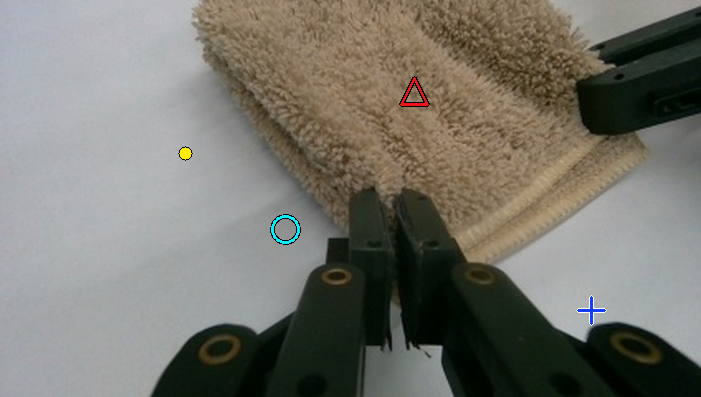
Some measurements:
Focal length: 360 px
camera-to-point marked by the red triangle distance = 12.0 cm
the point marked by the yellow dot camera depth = 12.7 cm
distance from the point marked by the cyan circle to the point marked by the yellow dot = 4.5 cm
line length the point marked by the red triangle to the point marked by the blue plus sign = 10.0 cm
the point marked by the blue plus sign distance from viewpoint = 12.7 cm
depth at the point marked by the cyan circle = 12.2 cm
